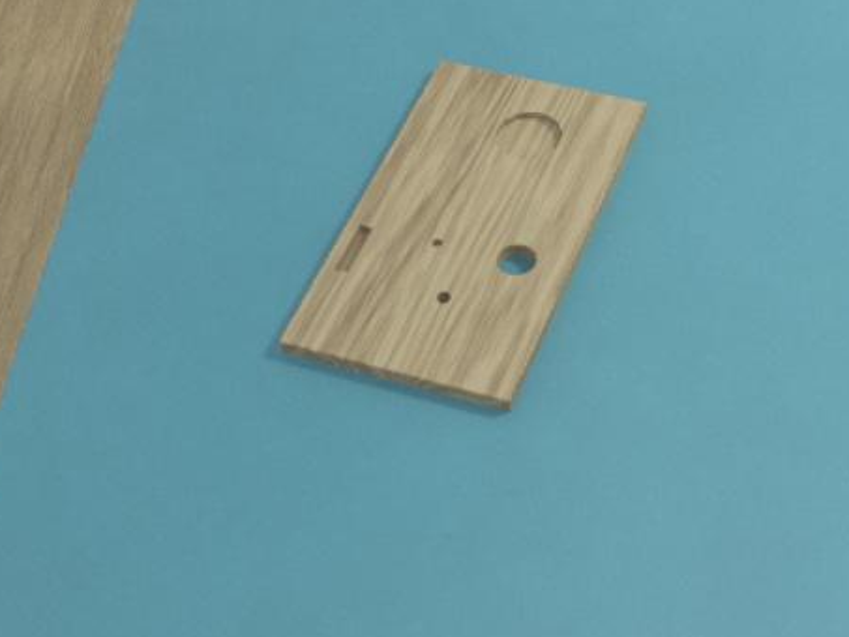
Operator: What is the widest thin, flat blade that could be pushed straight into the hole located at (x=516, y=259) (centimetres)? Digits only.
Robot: 1.9
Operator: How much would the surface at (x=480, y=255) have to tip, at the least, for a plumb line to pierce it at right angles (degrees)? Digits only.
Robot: 0
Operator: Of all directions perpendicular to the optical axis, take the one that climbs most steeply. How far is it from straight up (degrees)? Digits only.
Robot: 50
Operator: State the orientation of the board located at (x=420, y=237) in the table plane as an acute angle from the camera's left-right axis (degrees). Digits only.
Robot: 67
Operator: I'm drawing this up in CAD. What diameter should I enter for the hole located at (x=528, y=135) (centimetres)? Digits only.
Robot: 3.2
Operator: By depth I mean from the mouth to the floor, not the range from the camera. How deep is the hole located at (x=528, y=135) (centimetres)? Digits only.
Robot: 0.4
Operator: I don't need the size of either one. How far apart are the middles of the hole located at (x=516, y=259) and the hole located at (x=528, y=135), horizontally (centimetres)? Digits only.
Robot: 7.9
